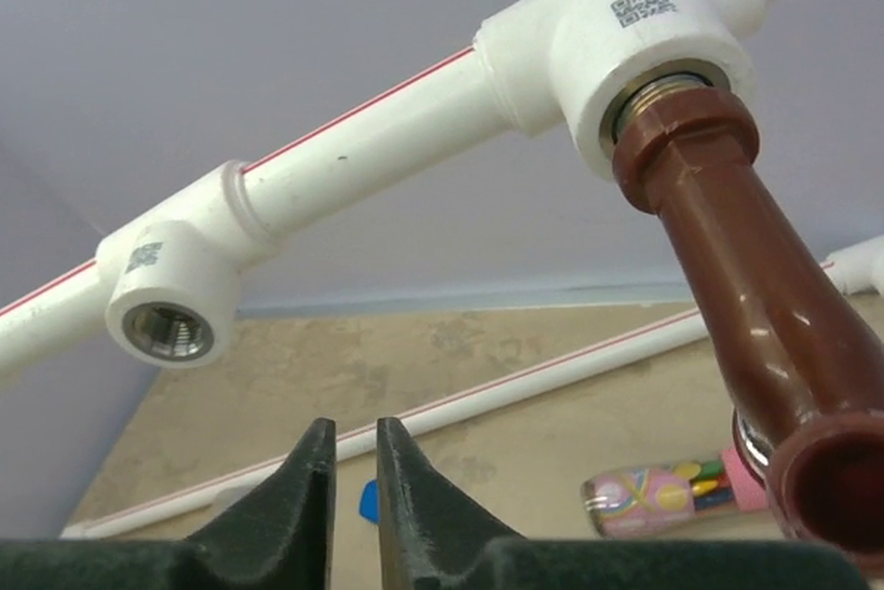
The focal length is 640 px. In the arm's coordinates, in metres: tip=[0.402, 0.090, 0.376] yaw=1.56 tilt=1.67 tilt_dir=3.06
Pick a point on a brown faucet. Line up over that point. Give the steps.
Brown faucet: at (850, 429)
Going straight down, the gripper lands: below the picture
Offset right in the picture ≈ 0.083 m
Offset up in the picture ≈ -0.044 m, after correcting for the viewing angle (in raw pixels, the point is above the landing spot)
Picture right, in the arm's axes = (cos(yaw), sin(yaw)) = (cos(1.56), sin(1.56)) = (0.011, 1.000)
Picture up, in the arm's axes = (-sin(yaw), cos(yaw)) = (-1.000, 0.011)
Move = offset right × picture right + offset up × picture up = 0.083 × (0.011, 1.000) + (-0.044) × (-1.000, 0.011) = (0.045, 0.083) m
Goal = tip + move = (0.402, 0.090) + (0.045, 0.083) = (0.447, 0.173) m
Length of the move = √(0.045² + 0.083²) = 0.094 m
Lined up to begin with (within 0.02 m)? 0.094 ≥ 0.02, so no
